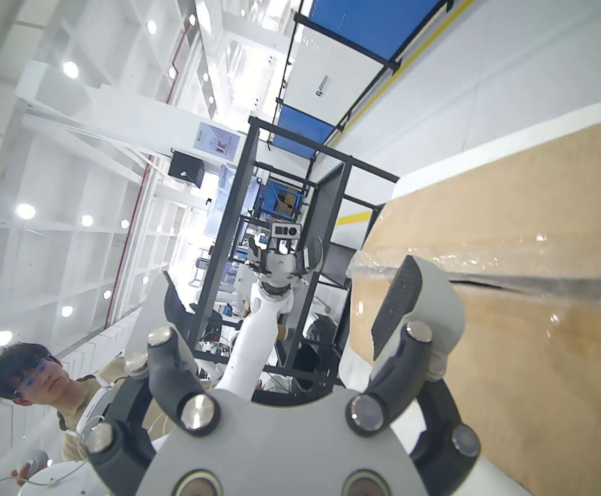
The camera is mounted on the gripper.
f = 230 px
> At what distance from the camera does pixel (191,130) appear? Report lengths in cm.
329cm
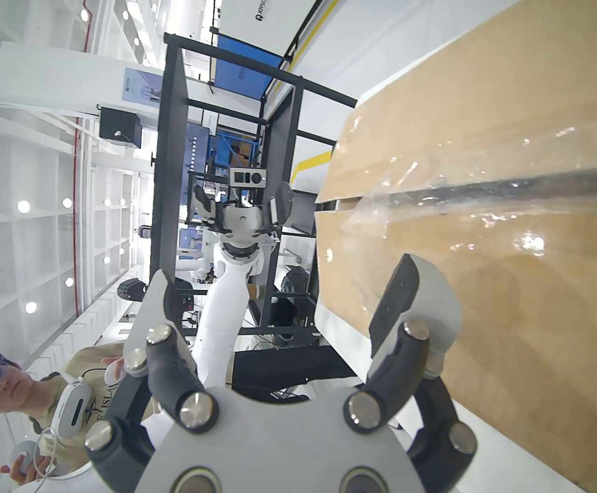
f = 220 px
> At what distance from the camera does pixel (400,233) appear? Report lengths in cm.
17cm
